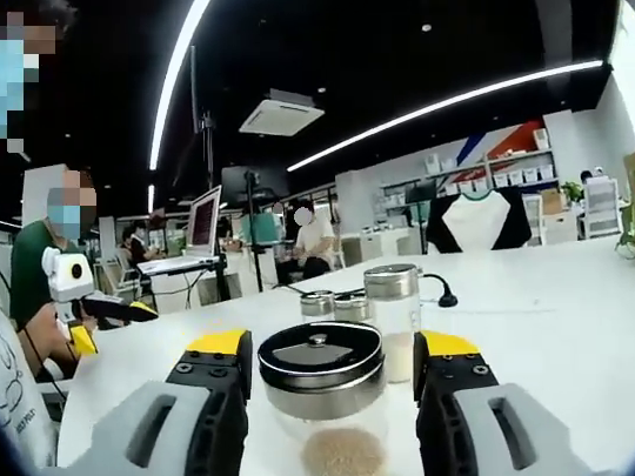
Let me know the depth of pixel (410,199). Looks like 391.2 cm.
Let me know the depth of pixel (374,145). Looks like 521.1 cm.
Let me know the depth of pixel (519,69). Looks like 209.3 cm.
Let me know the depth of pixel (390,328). Looks like 21.8 cm.
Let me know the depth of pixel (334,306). Looks like 27.7 cm.
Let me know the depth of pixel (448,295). Looks like 39.9 cm.
